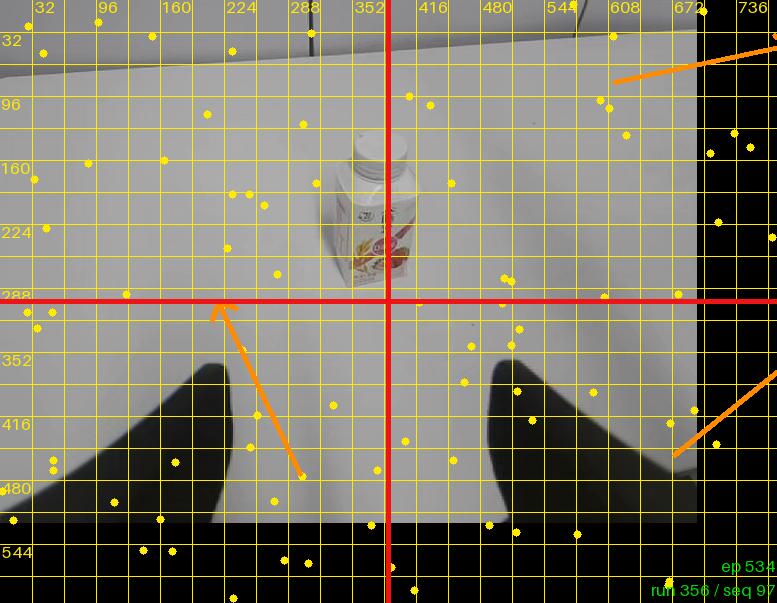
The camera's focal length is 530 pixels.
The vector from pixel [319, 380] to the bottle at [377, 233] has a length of 11.2 centimetres.
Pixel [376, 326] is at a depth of 40.9 centimetres.
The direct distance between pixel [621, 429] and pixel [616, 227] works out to 19.6 centimetres.
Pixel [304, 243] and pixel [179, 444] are 37.9 centimetres apart.
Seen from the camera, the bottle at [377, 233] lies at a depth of 36.5 centimetres.
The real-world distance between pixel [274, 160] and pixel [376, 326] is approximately 22.1 centimetres.
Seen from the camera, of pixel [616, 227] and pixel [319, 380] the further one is pixel [616, 227].
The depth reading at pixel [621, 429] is 35.1 centimetres.
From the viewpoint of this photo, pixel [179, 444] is 8.9 centimetres away.
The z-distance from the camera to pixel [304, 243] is 46.7 centimetres.
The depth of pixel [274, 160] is 54.3 centimetres.
